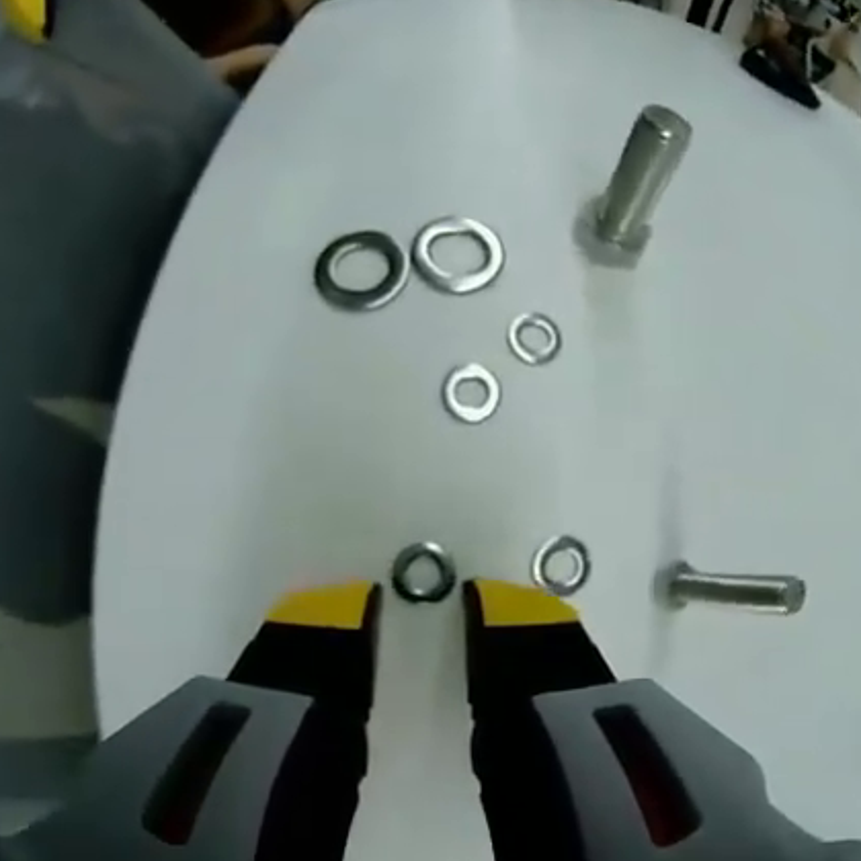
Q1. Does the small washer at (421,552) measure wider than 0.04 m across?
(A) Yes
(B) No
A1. B

